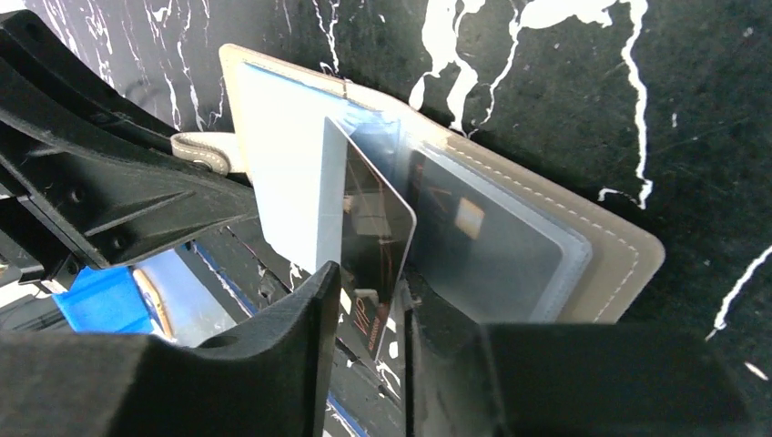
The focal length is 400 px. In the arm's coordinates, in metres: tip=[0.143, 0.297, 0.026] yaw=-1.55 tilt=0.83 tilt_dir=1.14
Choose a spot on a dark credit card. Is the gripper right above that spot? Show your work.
Dark credit card: pixel (378, 218)
Where the gripper would land: (365, 269)
Offset right in the picture ≈ 0.014 m
Offset up in the picture ≈ 0.031 m
Picture right, in the arm's axes = (cos(yaw), sin(yaw)) = (cos(-1.55), sin(-1.55)) = (0.021, -1.000)
Picture up, in the arm's axes = (-sin(yaw), cos(yaw)) = (1.000, 0.021)
Move = offset right × picture right + offset up × picture up = 0.014 × (0.021, -1.000) + 0.031 × (1.000, 0.021) = (0.031, -0.013) m
New position = tip + move = (0.143, 0.297) + (0.031, -0.013) = (0.174, 0.284) m
Distance to move = √(0.031² + (-0.013)²) = 0.034 m
Lined up (within 0.02 m)? 0.034 ≥ 0.02, so no
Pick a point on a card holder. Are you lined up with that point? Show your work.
Card holder: pixel (610, 259)
Where the gripper would land: (365, 269)
Offset right in the picture ≈ 0.075 m
Offset up in the picture ≈ 0.038 m
Picture right, in the arm's axes = (cos(yaw), sin(yaw)) = (cos(-1.55), sin(-1.55)) = (0.021, -1.000)
Picture up, in the arm's axes = (-sin(yaw), cos(yaw)) = (1.000, 0.021)
Move = offset right × picture right + offset up × picture up = 0.075 × (0.021, -1.000) + 0.038 × (1.000, 0.021) = (0.040, -0.074) m
New position = tip + move = (0.143, 0.297) + (0.040, -0.074) = (0.183, 0.223) m
Distance to move = √(0.040² + (-0.074)²) = 0.084 m
Lined up (within 0.02 m)? 0.084 ≥ 0.02, so no
